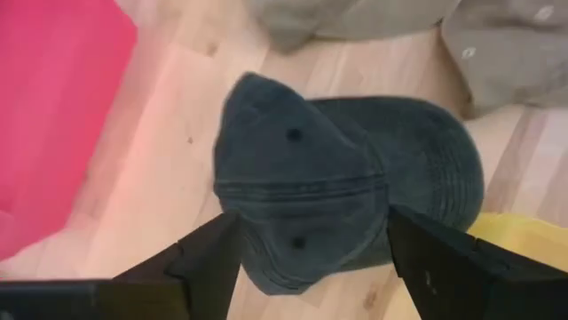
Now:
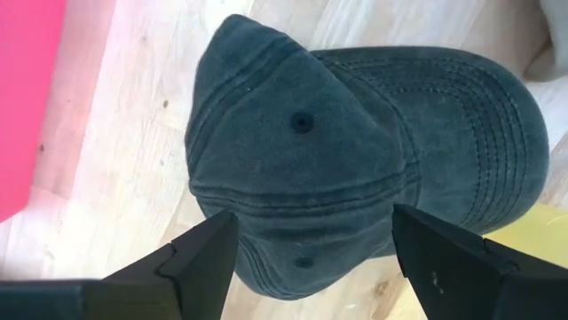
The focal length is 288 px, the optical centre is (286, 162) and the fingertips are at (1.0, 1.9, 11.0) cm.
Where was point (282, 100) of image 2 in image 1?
[281, 121]
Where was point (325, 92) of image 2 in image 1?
[308, 117]
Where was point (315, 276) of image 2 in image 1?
[305, 256]
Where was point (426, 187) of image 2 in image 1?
[393, 193]
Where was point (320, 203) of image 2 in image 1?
[310, 191]
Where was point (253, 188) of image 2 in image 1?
[261, 180]
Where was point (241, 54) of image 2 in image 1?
[254, 94]
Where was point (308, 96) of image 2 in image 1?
[299, 119]
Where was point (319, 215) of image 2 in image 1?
[309, 200]
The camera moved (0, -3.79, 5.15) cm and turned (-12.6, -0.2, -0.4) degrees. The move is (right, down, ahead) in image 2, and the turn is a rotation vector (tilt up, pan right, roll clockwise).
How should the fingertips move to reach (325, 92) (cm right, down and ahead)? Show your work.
Match in image 1: (308, 117)
Lens distortion: small
Without the rotation = (308, 117) rotated by (12.6, 0.2, 0.4) degrees = (311, 49)
Disparity in y = 49 - 92 = -43 px
Pixels from centre = 49 - 162 = -113 px
Depth = (focal length * move down - pixels from centre * move ahead) / disparity = (288 * (-3.79) - (-113) * 5.15) / (-43) = (-1091.52 - (-581.95)) / (-43) = -509.57 / (-43) = 11.9 cm
Right of the camera = (x - centre x) * depth / focal length = (325 - 286) * 11.9 / 288 = 1.6 cm
Down from the camera = (y - centre y) * depth / focal length = (92 - 162) * 11.9 / 288 = -2.9 cm
Offset = (right, down, depth) - fingertips = (1.6, -2.9, 11.9) - (1.0, 1.9, 11.0) = (0.6, -4.8, 0.9) cm
Between the fingers? no
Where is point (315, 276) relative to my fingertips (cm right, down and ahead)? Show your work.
Match in image 1: (305, 256)
Lens distortion: small
Without the rotation = (305, 256) rotated by (12.6, 0.2, 0.4) degrees = (305, 190)
Disparity in y = 190 - 276 = -86 px
Pixels from centre = 190 - 162 = 28 px
Depth = (focal length * move down - pixels from centre * move ahead) / disparity = (288 * (-3.79) - 28 * 5.15) / (-86) = (-1091.52 - 144.2) / (-86) = -1235.72 / (-86) = 14.4 cm
Right of the camera = (x - centre x) * depth / focal length = (315 - 286) * 14.4 / 288 = 1.5 cm
Down from the camera = (y - centre y) * depth / focal length = (276 - 162) * 14.4 / 288 = 5.7 cm
Offset = (right, down, depth) - fingertips = (1.5, 5.7, 14.4) - (1.0, 1.9, 11.0) = (0.5, 3.8, 3.4) cm
Between the fingers? no
